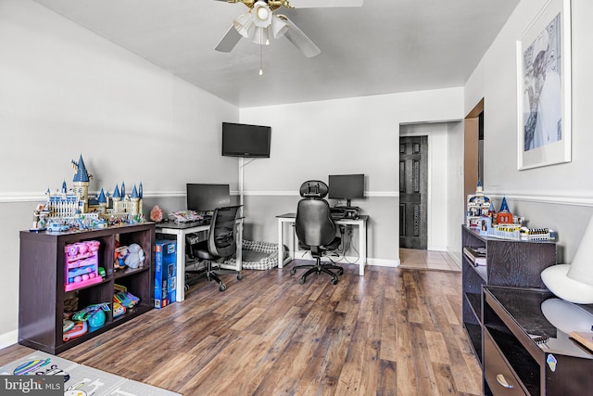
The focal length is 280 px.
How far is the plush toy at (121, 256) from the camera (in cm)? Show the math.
Edge pixels: (121, 246), (121, 269)
Physical size ≈ 20.0 cm
Apparent size = 269 − 246 = 23 px
Distance = focal length × physical size ÷ apparent size = 280 × 20.0 ÷ 23 = 243.5 cm
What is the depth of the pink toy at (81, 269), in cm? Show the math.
Edge pixels: (84, 241), (83, 287)
Physical size ≈ 34.0 cm
Apparent size = √((84 − 83)² + (287 − 241)²) = 46 px
Distance = focal length × physical size ÷ apparent size = 280 × 34.0 ÷ 46 = 207.0 cm
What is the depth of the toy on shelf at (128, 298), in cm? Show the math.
Edge pixels: (114, 293), (136, 305)
Physical size ≈ 21.3 cm
Apparent size = √((136 − 114)² + (305 − 293)²) = 25 px
Distance = focal length × physical size ÷ apparent size = 280 × 21.3 ÷ 25 = 238.6 cm
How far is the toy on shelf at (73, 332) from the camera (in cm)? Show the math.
Edge pixels: (62, 336), (87, 325)
Physical size ≈ 19.4 cm
Apparent size = √((87 − 62)² + (336 − 325)²) = 27 px
Distance = focal length × physical size ÷ apparent size = 280 × 19.4 ÷ 27 = 201.2 cm
